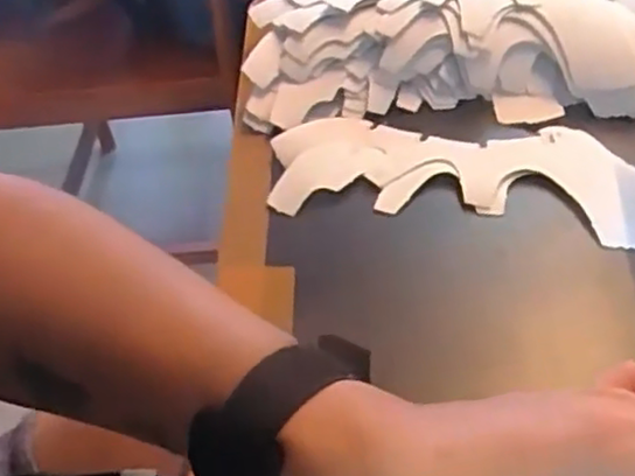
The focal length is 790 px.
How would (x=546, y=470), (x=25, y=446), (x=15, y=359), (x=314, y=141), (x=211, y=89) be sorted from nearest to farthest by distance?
(x=546, y=470), (x=15, y=359), (x=25, y=446), (x=314, y=141), (x=211, y=89)

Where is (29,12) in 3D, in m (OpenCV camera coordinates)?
(-0.463, -0.364, 1.275)

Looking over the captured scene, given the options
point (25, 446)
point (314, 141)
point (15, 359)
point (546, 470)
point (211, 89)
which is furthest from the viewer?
point (211, 89)

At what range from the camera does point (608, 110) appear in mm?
503

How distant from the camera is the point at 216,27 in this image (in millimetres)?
1044

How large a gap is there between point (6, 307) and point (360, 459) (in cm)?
14.6

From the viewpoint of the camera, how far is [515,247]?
436 mm

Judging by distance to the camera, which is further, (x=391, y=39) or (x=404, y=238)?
(x=391, y=39)

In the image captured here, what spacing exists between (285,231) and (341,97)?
4.52 inches

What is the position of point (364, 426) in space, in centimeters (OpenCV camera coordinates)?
(1.5, 5.9, 24.5)

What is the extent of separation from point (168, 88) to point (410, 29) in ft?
2.265

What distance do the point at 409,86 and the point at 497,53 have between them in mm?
62

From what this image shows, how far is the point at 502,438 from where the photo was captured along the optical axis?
0.737 ft

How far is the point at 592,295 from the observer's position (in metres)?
0.416

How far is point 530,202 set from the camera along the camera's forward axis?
0.458 metres

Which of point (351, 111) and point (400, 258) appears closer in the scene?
point (400, 258)

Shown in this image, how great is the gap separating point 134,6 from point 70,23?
14.8 centimetres

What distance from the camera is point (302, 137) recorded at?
1.678 ft

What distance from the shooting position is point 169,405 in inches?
10.87

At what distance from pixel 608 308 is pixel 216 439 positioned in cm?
23.8

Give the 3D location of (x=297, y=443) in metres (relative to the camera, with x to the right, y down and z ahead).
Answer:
(-0.006, 0.064, 0.244)

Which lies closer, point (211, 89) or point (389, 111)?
point (389, 111)

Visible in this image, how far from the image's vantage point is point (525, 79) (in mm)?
518
